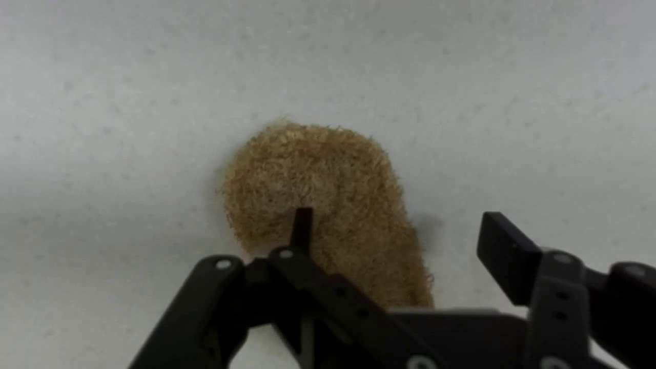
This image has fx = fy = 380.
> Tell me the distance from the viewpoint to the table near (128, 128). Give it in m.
0.162
